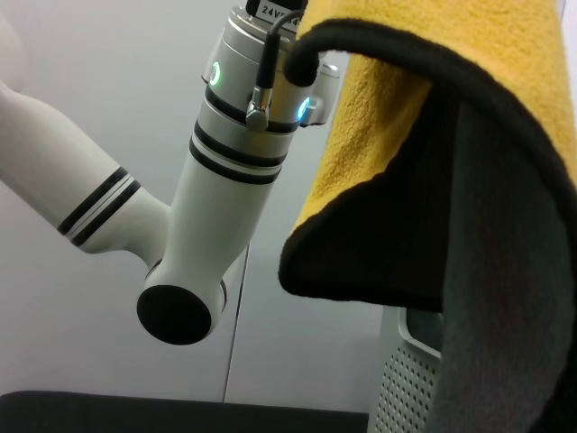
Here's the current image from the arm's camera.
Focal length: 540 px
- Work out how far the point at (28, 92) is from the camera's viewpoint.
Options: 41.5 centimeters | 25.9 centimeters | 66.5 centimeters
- 66.5 centimeters
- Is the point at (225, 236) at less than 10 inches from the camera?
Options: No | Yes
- No
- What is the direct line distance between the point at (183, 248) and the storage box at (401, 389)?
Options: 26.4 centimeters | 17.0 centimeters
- 26.4 centimeters
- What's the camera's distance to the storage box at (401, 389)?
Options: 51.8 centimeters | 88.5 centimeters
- 51.8 centimeters
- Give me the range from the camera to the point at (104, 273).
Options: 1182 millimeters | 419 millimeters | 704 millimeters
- 704 millimeters
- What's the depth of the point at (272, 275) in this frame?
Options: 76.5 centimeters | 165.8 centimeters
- 76.5 centimeters
